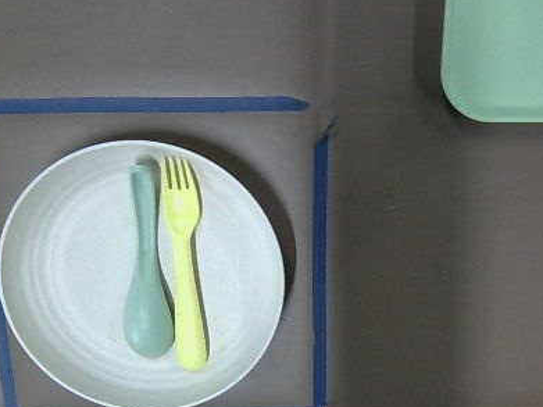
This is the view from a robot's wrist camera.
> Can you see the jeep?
No
